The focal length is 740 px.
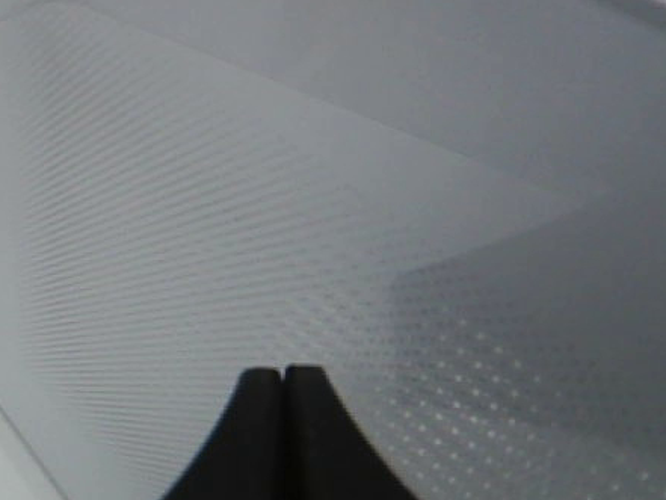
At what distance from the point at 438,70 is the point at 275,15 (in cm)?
3.4

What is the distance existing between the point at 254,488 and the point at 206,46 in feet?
0.301

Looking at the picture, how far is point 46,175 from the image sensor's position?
20.9 centimetres

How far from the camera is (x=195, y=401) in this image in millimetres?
193

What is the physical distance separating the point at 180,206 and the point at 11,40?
7.7 cm

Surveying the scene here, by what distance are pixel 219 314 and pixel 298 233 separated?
3.8cm

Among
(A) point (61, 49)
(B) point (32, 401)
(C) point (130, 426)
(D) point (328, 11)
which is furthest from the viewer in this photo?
(B) point (32, 401)

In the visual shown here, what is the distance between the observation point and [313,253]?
0.143 m

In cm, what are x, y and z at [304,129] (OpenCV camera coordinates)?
(-0.5, -2.2, 13.4)

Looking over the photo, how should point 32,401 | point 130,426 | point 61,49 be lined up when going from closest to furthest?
1. point 61,49
2. point 130,426
3. point 32,401

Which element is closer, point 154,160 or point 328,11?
point 328,11

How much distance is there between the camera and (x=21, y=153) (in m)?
0.215

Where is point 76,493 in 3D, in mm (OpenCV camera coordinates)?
(-97, 92, 281)

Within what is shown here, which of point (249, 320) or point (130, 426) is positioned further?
point (130, 426)

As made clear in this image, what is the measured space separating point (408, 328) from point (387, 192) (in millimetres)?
25

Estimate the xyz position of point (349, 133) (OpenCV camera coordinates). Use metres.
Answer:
(0.003, -0.020, 0.127)

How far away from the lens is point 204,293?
0.567ft

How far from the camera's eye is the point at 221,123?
14.8 cm

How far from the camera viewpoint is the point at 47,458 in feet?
0.954

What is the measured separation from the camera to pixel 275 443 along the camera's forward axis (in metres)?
0.094

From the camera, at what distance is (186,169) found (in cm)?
16.2

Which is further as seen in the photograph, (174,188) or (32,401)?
(32,401)

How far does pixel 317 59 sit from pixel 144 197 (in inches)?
2.72
